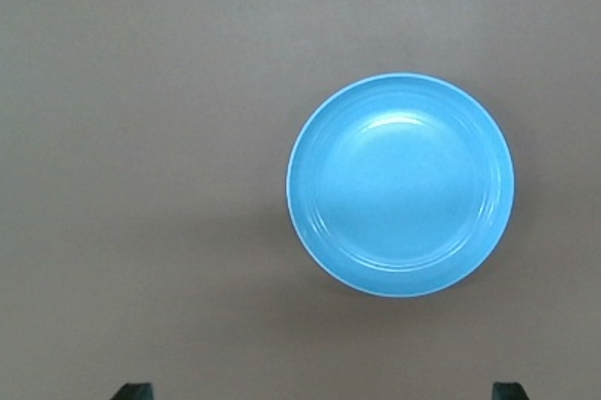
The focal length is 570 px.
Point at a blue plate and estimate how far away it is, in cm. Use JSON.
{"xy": [400, 171], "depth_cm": 51.4}
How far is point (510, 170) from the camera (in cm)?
49.3
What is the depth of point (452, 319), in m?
0.539
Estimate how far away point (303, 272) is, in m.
0.531
